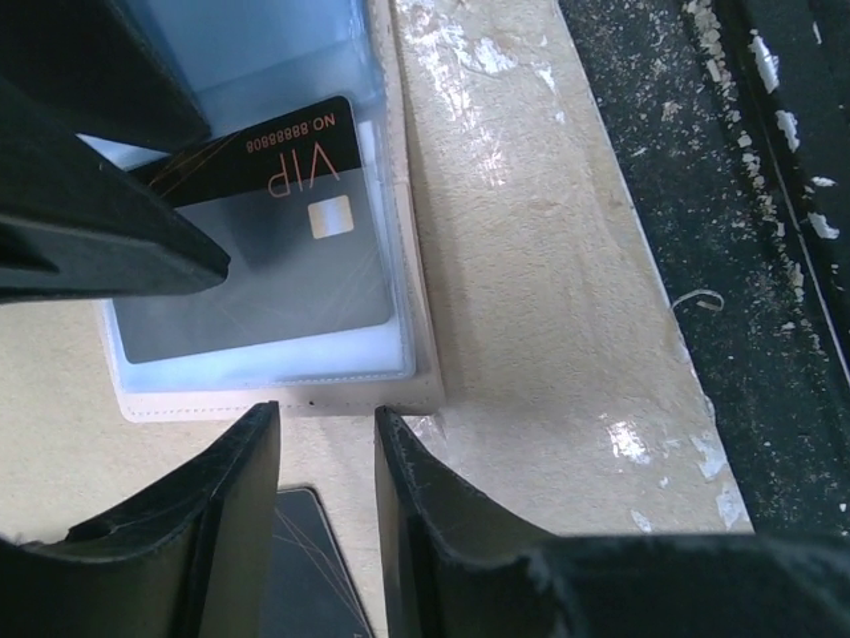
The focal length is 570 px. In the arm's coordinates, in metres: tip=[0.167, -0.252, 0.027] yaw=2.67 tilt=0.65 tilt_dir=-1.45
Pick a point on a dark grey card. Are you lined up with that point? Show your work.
Dark grey card: pixel (290, 219)
Going straight down, the gripper lands at: (348, 394)
Gap right in the picture ≈ -0.013 m
Gap up in the picture ≈ 0.050 m
Picture right, in the arm's axes = (cos(yaw), sin(yaw)) = (cos(2.67), sin(2.67)) = (-0.891, 0.454)
Picture up, in the arm's axes = (-sin(yaw), cos(yaw)) = (-0.454, -0.891)
Move = gap right × picture right + gap up × picture up = -0.013 × (-0.891, 0.454) + 0.050 × (-0.454, -0.891) = (-0.011, -0.050) m
New position = tip + move = (0.167, -0.252) + (-0.011, -0.050) = (0.156, -0.302) m
Distance to move = √((-0.011)² + (-0.050)²) = 0.051 m
Lined up (within 0.02 m)? 0.051 ≥ 0.02, so no
